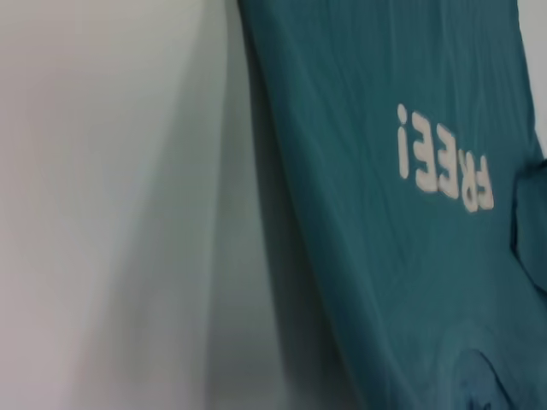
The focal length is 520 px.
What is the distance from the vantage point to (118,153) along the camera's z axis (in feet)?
0.563

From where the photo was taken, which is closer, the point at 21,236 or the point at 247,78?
the point at 21,236

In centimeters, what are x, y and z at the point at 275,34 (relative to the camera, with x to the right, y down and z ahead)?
(0.4, -8.0, 24.1)

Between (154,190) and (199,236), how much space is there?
0.025m

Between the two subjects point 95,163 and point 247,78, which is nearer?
point 95,163

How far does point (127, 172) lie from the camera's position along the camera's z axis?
17.3cm

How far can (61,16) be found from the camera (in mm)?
165

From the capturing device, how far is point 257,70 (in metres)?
0.237

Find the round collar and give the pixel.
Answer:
(474, 385)

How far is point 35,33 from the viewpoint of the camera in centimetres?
15.7

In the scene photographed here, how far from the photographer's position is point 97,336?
0.510ft

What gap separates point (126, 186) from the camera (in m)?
0.172

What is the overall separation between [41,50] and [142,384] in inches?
4.21

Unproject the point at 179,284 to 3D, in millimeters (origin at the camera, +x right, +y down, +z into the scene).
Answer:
(-31, 26, 182)

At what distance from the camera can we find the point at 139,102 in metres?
0.183

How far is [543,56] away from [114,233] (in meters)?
0.751

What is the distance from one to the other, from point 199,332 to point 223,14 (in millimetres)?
135

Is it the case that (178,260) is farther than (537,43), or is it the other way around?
(537,43)
